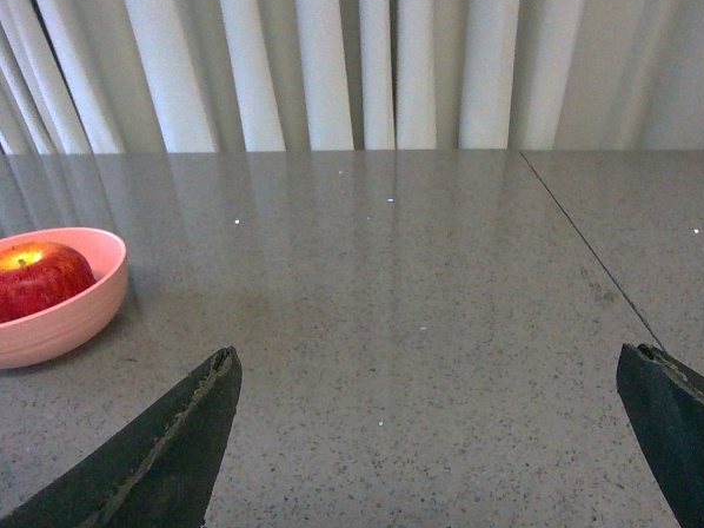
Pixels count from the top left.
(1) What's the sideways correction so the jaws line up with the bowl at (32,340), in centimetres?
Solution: Estimate: 21.3 centimetres left.
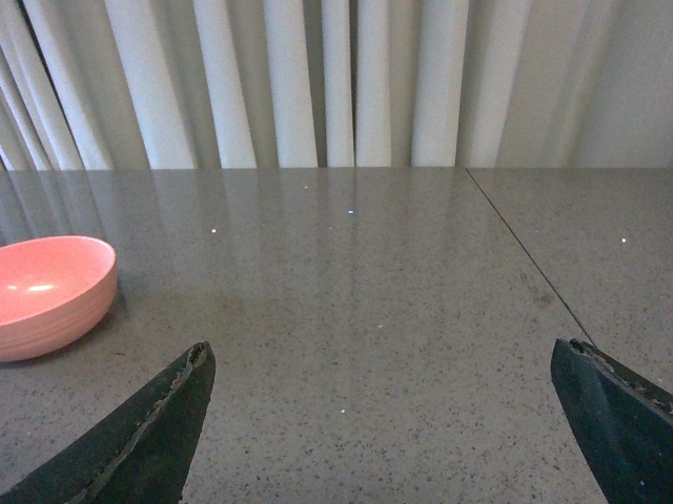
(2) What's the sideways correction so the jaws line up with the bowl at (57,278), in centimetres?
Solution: Estimate: 26.7 centimetres left.
